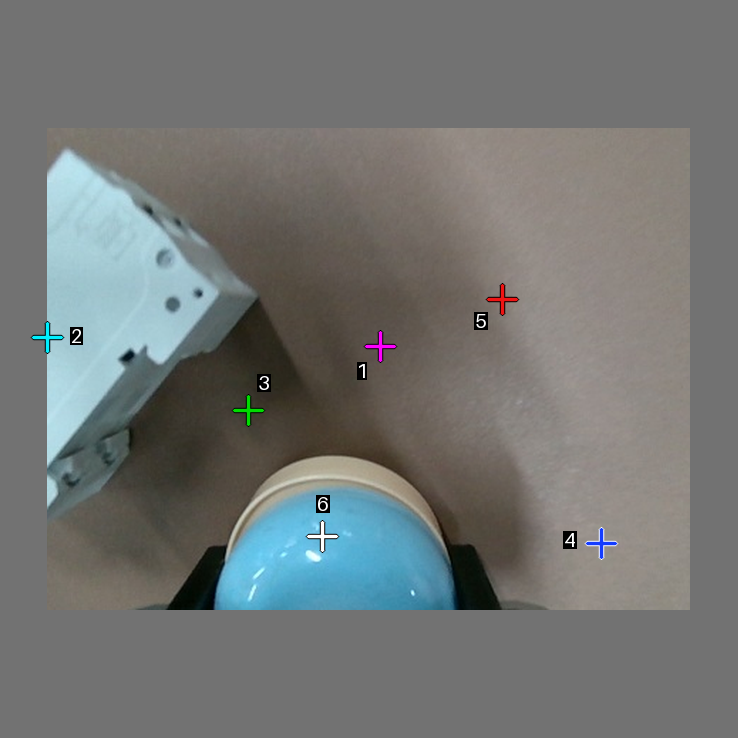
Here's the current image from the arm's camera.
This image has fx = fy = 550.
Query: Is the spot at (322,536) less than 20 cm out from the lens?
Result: yes
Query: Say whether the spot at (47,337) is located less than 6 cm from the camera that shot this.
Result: no
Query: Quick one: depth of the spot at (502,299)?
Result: 14.5 cm
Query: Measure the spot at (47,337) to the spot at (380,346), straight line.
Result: 7.7 cm
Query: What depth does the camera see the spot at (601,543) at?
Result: 15.1 cm
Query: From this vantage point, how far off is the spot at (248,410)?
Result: 15.0 cm
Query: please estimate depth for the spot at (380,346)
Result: 14.8 cm
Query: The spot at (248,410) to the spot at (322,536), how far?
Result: 4.4 cm
